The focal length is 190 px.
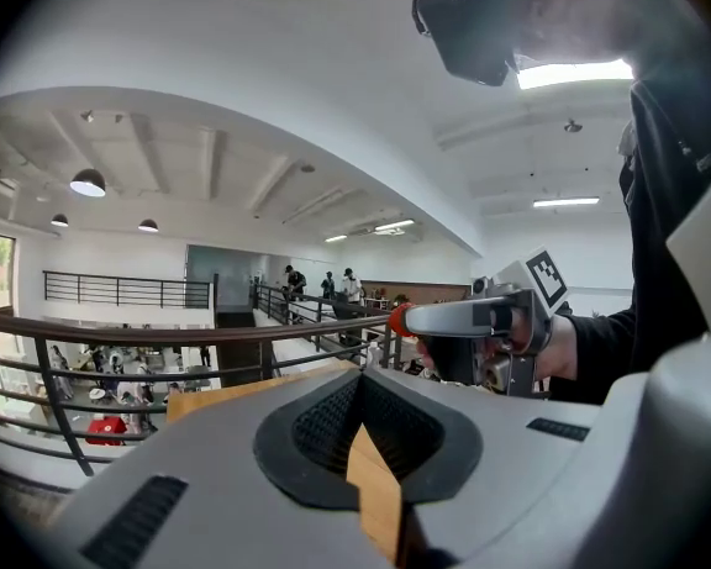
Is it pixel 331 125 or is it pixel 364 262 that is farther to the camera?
pixel 364 262

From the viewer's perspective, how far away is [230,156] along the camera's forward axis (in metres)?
2.71

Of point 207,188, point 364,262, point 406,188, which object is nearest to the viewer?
point 406,188

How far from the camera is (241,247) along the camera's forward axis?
4852 mm

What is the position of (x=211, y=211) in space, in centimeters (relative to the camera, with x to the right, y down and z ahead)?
(-386.7, -193.1, 417.1)

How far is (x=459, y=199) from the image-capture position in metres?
2.46

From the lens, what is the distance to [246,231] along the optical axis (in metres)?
4.89

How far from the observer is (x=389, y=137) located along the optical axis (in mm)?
1351

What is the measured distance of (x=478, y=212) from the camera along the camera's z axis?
3.23m

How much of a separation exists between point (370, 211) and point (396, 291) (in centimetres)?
230.5

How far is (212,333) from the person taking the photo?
0.66m

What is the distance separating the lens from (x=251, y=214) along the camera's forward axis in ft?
16.14

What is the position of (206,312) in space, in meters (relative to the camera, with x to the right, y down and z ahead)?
(-3.785, 0.730, 4.081)

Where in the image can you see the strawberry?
(400, 321)

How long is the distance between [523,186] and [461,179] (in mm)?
1247

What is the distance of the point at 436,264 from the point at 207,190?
592.0cm

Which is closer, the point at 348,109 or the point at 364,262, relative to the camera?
the point at 348,109

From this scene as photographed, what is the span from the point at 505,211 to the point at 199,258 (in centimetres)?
753.8
